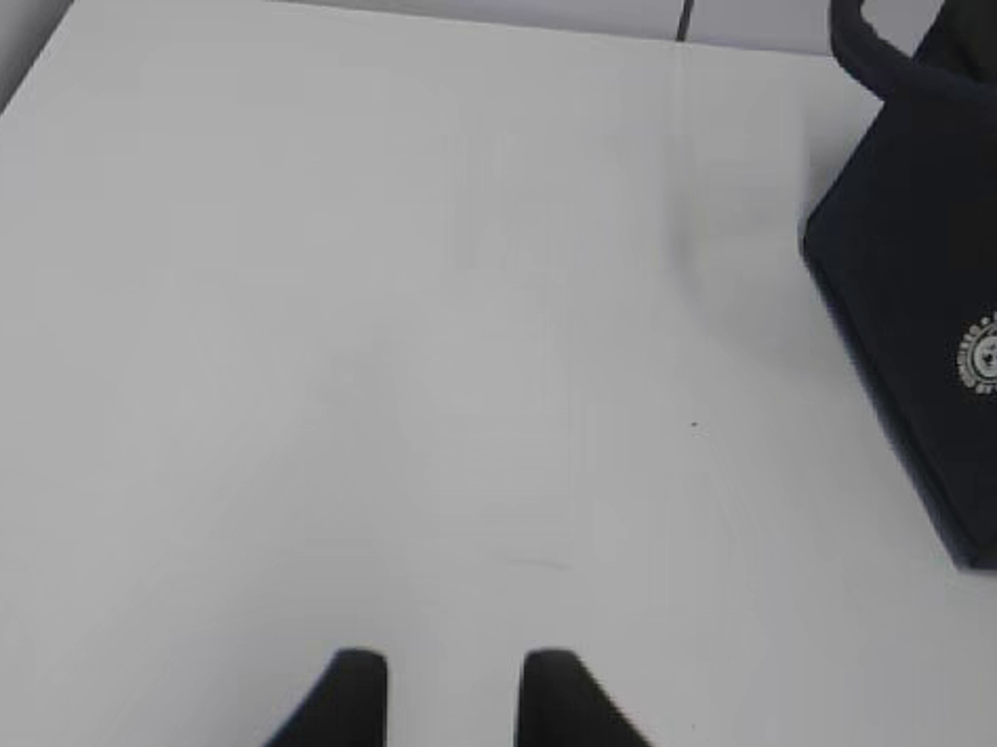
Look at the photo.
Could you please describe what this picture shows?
It shows a mostly bare pale surface with a dark bag-like item bearing a round light emblem at the right, and two dark gripper tips at the bottom.

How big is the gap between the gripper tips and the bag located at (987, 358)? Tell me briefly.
Right now, the bag located at (987, 358) is 36.7 centimeters from the gripper tips.

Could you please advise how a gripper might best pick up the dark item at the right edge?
Grip it by its looped strap.

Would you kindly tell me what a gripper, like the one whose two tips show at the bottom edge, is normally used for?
It is normally used for grasping and holding objects.

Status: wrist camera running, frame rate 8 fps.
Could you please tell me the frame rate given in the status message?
The reported frame rate is 8 fps.

